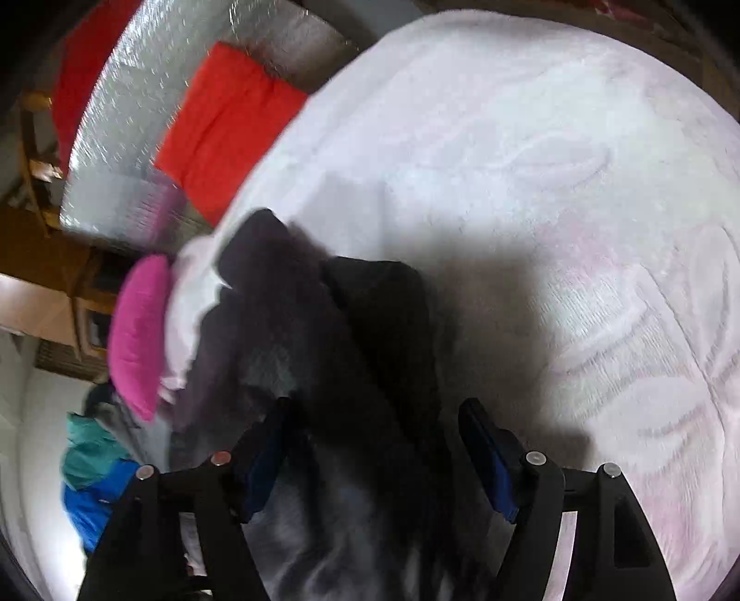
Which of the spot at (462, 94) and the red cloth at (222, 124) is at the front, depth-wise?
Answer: the spot at (462, 94)
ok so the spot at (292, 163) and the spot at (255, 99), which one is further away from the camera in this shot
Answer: the spot at (255, 99)
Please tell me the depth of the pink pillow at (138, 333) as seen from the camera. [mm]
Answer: 444 mm
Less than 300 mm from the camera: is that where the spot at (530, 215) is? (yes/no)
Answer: yes
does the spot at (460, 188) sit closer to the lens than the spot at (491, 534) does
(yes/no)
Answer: no
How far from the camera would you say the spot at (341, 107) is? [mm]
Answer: 286 mm
